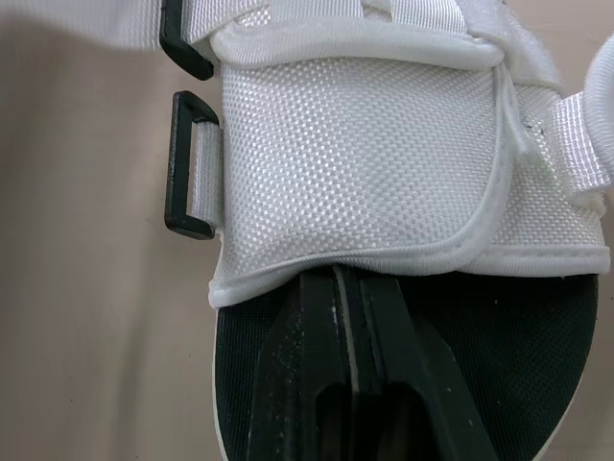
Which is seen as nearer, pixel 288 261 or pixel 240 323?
pixel 288 261

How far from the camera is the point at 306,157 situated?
0.07 m

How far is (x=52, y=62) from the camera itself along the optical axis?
0.19m

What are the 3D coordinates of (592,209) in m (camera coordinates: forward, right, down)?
(0.084, 0.065, -0.004)

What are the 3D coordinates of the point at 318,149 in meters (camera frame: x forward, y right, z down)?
(0.074, 0.003, -0.016)

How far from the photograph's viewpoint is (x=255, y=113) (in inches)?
3.18

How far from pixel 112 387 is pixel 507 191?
11.6 cm

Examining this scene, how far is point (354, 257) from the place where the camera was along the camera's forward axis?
7.3cm

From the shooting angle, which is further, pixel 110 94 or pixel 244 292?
pixel 110 94

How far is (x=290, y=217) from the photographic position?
0.07 meters

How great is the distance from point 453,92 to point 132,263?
11.0 centimetres

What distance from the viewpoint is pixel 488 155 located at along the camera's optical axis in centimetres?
7.9

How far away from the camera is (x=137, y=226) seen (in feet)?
0.45

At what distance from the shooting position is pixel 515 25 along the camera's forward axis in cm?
9.1

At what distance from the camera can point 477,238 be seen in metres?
0.07

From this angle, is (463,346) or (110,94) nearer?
(463,346)

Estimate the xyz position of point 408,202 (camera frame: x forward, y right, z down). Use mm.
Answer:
(70, 19, -5)

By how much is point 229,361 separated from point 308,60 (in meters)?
0.07

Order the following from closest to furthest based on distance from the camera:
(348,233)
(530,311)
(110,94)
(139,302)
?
1. (348,233)
2. (530,311)
3. (139,302)
4. (110,94)

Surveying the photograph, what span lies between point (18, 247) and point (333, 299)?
0.13 meters

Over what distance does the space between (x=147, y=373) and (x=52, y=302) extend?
0.147 feet

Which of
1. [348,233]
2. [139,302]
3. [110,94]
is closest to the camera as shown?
[348,233]

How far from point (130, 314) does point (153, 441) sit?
0.04 m
